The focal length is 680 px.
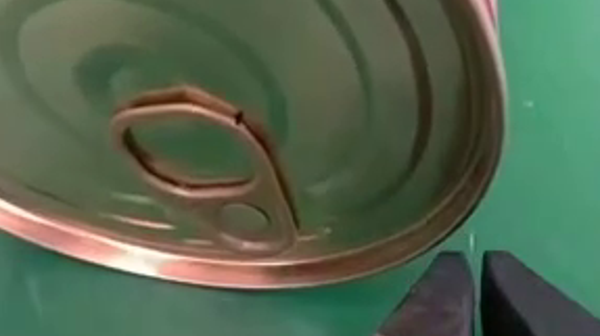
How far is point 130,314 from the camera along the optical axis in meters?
0.113

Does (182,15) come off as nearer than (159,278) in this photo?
Yes

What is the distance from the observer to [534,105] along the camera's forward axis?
13.7 cm

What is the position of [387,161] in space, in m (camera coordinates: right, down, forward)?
(0.011, -0.001, 0.085)

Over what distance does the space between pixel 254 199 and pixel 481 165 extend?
0.031 metres

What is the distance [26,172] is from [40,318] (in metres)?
0.026

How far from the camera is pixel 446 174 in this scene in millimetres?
85

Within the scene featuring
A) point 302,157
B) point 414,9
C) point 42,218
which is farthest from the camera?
point 42,218

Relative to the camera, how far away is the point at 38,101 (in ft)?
0.286

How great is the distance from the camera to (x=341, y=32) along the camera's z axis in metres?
0.070

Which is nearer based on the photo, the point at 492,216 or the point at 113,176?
the point at 113,176

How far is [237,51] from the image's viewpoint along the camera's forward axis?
0.075m

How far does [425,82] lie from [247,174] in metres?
0.028

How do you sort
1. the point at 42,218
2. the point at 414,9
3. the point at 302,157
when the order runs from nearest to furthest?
1. the point at 414,9
2. the point at 302,157
3. the point at 42,218

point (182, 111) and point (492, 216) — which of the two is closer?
point (182, 111)

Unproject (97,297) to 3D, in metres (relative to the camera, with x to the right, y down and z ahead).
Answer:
(-0.031, 0.020, 0.114)

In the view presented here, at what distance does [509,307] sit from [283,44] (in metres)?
0.041

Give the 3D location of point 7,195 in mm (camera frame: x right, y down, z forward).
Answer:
(-40, 4, 105)

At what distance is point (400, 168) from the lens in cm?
8.6

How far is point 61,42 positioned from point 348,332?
0.203ft

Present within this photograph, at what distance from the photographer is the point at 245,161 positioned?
0.292 feet

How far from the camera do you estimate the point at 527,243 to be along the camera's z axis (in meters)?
0.121

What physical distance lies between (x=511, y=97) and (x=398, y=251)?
55 millimetres
